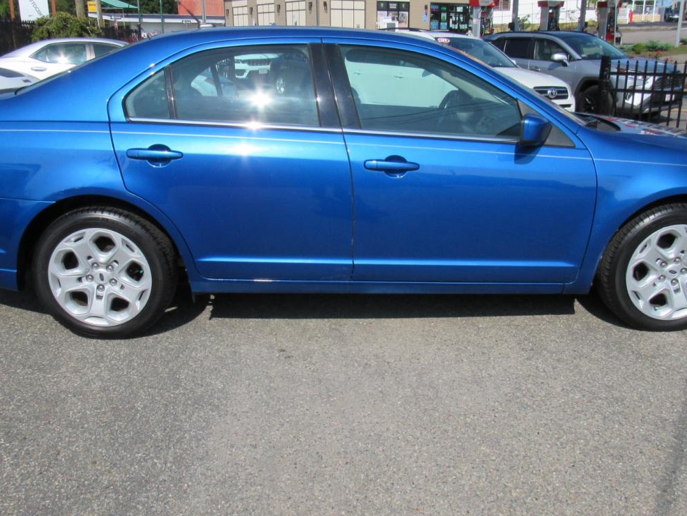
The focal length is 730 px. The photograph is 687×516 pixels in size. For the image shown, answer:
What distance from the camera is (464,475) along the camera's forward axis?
2.86 meters

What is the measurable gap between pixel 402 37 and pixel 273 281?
59.4 inches

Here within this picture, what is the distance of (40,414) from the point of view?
3324mm

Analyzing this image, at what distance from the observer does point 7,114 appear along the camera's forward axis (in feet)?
13.0

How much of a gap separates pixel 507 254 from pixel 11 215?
2.67m

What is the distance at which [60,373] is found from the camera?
372 cm

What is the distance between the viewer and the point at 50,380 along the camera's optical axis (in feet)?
12.0

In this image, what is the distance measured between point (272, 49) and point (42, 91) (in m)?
1.26

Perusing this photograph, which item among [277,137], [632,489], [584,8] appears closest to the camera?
[632,489]

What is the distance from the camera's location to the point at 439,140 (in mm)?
3894

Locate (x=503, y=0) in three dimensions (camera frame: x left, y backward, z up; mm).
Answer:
(-16459, -75494, 26328)

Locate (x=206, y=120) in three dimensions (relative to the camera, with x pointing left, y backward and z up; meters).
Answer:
(0.72, -3.89, 0.73)

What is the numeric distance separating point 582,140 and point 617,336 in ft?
3.75

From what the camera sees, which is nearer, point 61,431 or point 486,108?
point 61,431

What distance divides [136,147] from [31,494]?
71.5 inches

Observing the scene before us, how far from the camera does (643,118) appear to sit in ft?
39.0

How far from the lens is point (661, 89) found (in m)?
9.56

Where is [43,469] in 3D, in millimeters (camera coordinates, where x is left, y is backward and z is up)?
(1204, -2909, -849)

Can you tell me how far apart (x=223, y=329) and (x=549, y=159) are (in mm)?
2067

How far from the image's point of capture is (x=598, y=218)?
396 cm

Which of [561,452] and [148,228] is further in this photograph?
[148,228]

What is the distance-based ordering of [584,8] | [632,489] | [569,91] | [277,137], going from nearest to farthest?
[632,489] < [277,137] < [569,91] < [584,8]

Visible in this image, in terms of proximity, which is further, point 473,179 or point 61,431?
point 473,179
